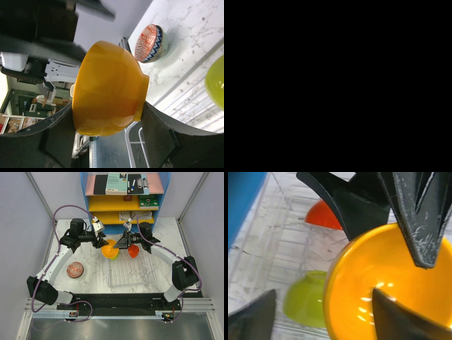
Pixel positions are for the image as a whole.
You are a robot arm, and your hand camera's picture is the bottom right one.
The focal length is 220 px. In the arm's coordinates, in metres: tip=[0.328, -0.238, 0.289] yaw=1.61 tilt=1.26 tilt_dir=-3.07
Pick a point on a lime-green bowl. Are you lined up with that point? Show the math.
Lime-green bowl: pixel (303, 300)
Going straight down, the gripper lands at: (323, 294)
Offset right in the image ≈ -0.049 m
Offset up in the image ≈ 0.035 m (measured parallel to the ground, though from here the point appears below the landing spot)
Image right, in the arm's axes = (cos(yaw), sin(yaw)) = (cos(1.61), sin(1.61)) = (-0.039, 0.999)
Image up, in the arm's axes = (-sin(yaw), cos(yaw)) = (-0.999, -0.039)
Move = offset right × image right + offset up × image up = -0.049 × (-0.039, 0.999) + 0.035 × (-0.999, -0.039) = (-0.033, -0.050) m
Goal = tip + move = (0.328, -0.238) + (-0.033, -0.050) = (0.295, -0.288) m
Length of the move = √((-0.033)² + (-0.050)²) = 0.060 m
Lined up (within 0.02 m)? 0.060 ≥ 0.02, so no
